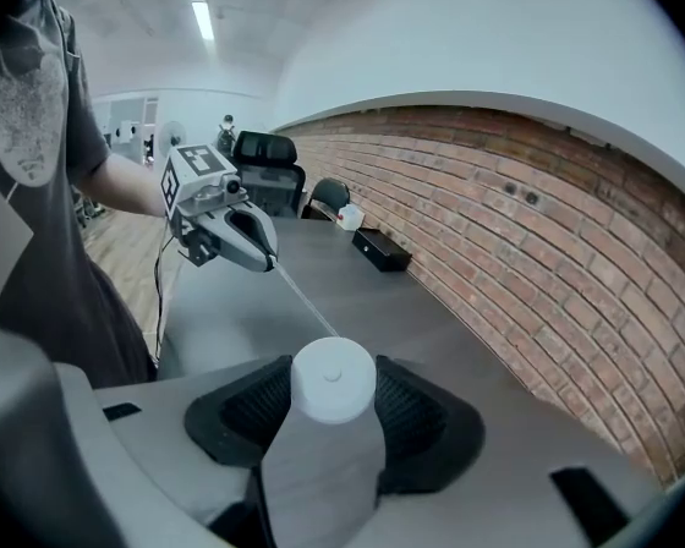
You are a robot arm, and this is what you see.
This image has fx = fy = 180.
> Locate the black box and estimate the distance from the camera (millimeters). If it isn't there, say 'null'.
(381,250), 710 mm
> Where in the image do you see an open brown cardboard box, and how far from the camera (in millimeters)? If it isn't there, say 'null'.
null
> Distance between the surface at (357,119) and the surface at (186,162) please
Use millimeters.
1224 mm
